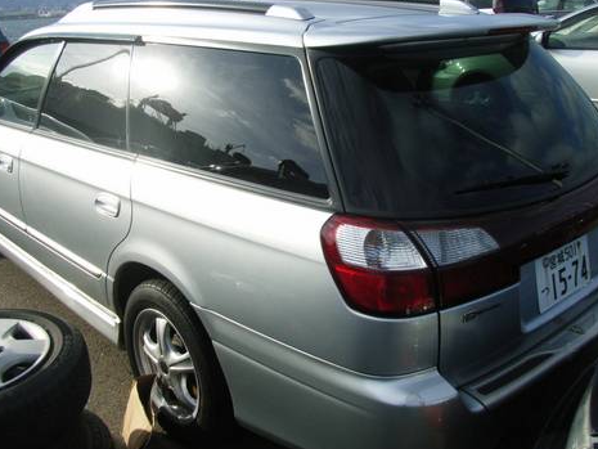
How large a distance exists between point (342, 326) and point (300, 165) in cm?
52

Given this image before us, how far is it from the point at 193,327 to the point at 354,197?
0.84m

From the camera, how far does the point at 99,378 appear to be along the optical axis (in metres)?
3.11

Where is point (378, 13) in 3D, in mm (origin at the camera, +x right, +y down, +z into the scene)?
(292, -774, 2340)

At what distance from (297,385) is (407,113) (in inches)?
35.4

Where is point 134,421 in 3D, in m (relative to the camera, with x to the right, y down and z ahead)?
(-0.63, 0.76, 2.51)

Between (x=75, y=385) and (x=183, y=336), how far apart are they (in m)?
0.40

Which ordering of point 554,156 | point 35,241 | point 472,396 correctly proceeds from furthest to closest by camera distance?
point 35,241 > point 554,156 > point 472,396

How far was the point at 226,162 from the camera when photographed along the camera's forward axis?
2.24 metres

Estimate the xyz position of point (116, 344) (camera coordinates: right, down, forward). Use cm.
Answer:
(-82, 54, 291)

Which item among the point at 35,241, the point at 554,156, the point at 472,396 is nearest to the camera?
the point at 472,396

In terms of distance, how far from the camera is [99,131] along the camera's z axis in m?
2.83

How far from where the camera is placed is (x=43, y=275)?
3.38 meters

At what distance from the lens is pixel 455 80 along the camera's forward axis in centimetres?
212

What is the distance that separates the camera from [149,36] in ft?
8.51

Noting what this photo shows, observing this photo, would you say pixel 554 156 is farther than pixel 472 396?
Yes

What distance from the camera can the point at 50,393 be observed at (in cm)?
208

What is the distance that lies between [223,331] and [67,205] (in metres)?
1.17

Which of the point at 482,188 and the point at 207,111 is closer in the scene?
the point at 482,188

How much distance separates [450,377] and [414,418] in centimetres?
17

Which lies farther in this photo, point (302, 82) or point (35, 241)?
point (35, 241)

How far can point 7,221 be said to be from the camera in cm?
363

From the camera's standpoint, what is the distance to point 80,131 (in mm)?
2958
